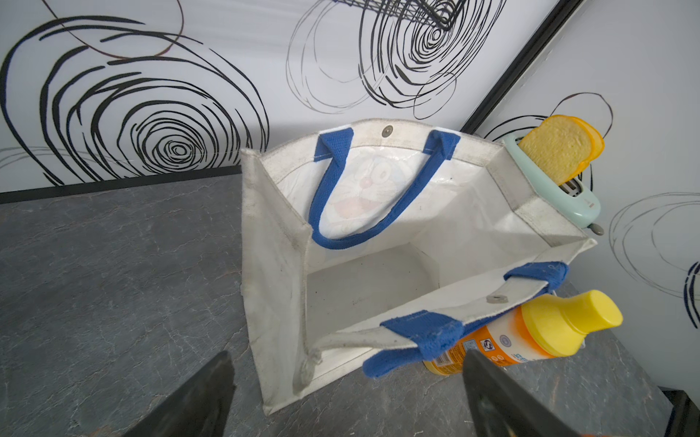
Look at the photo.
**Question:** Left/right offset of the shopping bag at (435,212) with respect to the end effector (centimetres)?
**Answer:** Around 14.1 cm to the right.

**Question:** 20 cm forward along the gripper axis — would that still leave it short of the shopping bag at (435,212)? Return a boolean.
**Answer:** True

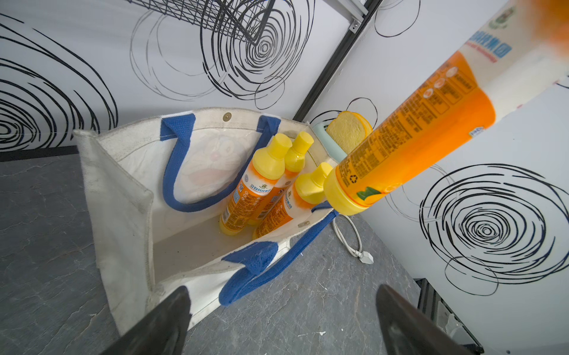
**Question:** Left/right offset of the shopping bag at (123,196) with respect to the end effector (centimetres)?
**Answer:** Around 13.1 cm to the left.

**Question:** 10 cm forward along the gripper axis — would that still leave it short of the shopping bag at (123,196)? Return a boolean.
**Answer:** False

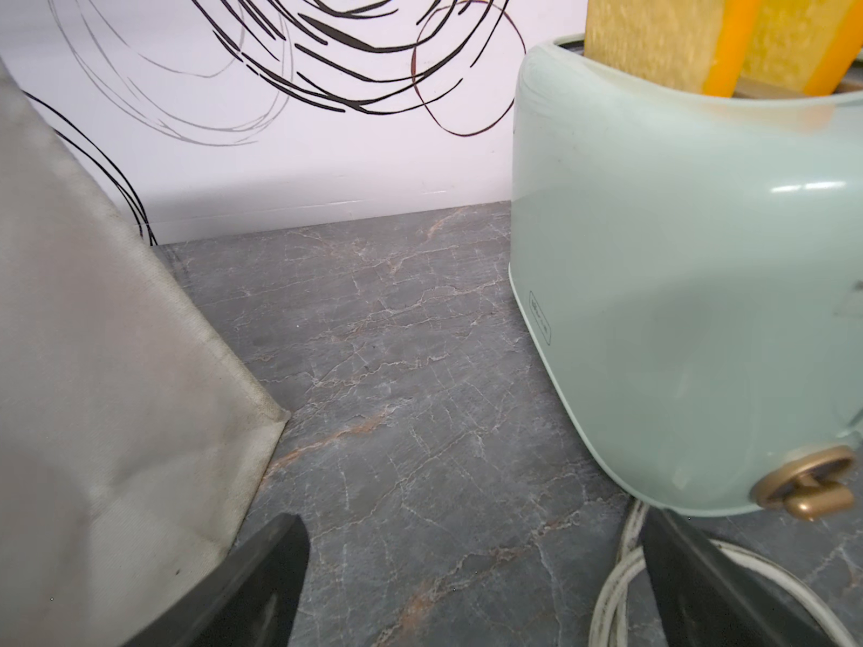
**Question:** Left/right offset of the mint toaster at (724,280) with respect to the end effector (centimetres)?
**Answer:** Around 7.0 cm to the right.

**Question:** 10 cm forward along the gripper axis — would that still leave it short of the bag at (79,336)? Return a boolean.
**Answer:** False

